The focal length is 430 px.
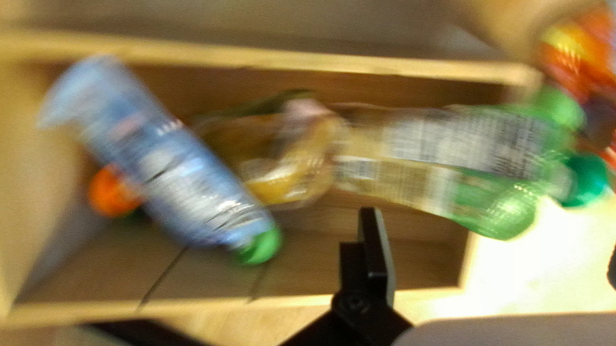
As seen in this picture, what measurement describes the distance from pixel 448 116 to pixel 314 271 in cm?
12.9

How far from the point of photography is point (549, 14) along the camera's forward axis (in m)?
0.256

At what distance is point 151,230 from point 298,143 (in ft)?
0.503

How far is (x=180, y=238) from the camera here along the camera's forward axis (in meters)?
0.311

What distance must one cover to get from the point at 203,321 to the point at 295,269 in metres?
0.161

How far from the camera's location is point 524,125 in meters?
0.212

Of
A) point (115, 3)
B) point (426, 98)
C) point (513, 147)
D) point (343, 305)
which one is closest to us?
point (343, 305)

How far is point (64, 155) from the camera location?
0.270 metres

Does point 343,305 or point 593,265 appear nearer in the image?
point 343,305

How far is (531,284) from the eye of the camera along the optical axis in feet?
1.067

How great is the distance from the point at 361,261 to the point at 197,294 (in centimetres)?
16.1

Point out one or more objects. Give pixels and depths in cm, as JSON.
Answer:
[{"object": "larger wooden box", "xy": [227, 54], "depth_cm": 19.8}, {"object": "blue pouch", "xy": [162, 162], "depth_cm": 22.1}]

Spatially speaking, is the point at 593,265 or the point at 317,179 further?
the point at 593,265

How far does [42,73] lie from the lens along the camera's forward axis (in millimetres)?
244

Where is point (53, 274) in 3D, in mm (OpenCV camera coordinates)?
(-157, 63, 268)

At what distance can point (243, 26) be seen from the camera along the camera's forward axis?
28.9 cm

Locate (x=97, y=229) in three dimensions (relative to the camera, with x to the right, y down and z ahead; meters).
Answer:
(-0.149, 0.040, 0.309)

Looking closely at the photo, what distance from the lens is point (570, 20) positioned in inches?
10.03
